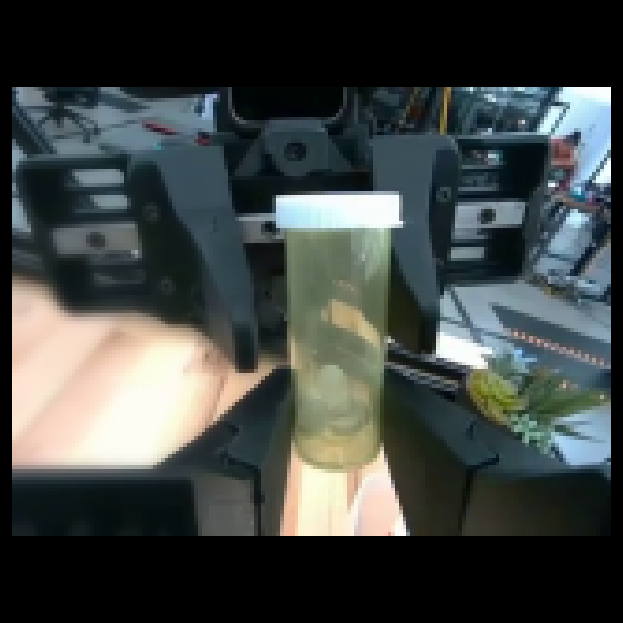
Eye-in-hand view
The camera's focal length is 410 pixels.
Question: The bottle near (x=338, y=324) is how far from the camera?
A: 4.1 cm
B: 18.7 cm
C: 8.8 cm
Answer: C: 8.8 cm

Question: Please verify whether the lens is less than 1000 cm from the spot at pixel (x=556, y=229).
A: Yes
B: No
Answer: A: Yes

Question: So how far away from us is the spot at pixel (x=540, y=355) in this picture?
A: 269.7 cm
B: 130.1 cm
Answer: A: 269.7 cm

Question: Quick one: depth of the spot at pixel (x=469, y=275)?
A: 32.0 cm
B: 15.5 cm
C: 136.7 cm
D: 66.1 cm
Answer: B: 15.5 cm

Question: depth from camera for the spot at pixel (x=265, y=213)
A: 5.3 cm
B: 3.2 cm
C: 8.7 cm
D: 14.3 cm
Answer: D: 14.3 cm

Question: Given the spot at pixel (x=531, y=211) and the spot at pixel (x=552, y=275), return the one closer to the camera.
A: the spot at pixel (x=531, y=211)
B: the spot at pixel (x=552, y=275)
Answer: A: the spot at pixel (x=531, y=211)

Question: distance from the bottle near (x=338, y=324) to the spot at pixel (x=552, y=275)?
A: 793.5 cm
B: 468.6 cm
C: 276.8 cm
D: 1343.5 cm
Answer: B: 468.6 cm

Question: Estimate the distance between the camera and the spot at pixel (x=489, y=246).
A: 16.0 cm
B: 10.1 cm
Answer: A: 16.0 cm

